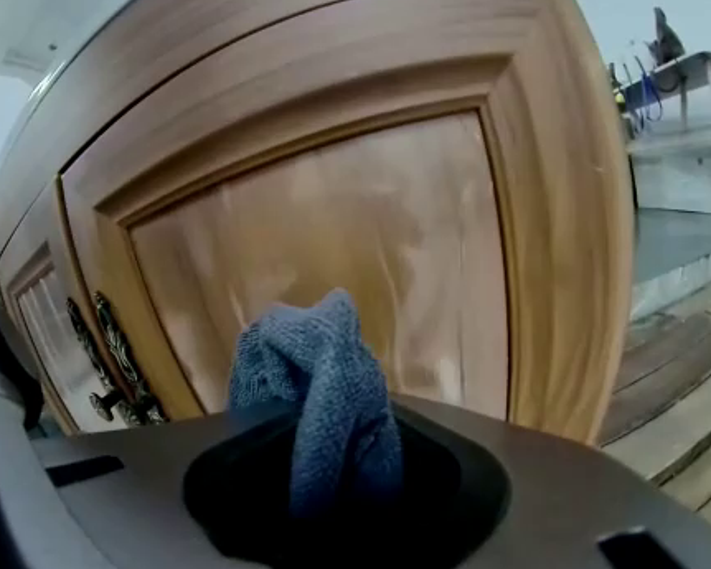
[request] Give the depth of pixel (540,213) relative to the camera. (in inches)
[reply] 3.0 inches
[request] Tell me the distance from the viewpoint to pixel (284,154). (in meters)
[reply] 0.082 meters
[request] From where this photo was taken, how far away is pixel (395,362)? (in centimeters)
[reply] 10.4 centimeters
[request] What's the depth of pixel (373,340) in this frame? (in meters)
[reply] 0.102 meters
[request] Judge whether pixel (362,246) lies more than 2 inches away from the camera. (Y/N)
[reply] Y
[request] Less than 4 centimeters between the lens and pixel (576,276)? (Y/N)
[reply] N
